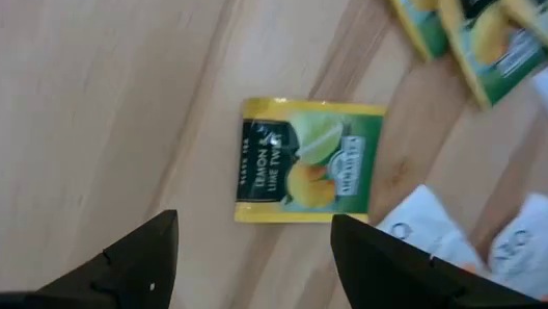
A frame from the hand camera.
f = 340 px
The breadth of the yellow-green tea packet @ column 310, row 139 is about 7 centimetres.
